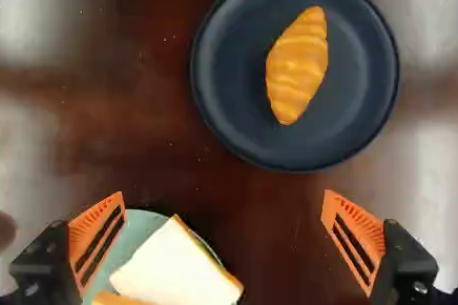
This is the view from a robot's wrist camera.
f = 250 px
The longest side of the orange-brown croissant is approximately 5in.
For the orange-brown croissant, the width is 3in.
